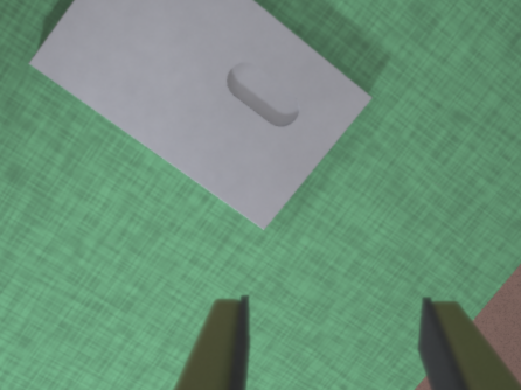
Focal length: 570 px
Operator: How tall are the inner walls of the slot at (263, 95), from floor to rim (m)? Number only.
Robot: 0.004
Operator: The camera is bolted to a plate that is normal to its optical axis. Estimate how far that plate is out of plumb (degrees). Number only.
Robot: 70
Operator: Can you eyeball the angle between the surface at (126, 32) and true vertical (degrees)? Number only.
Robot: 90
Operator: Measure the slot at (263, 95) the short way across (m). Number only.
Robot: 0.022
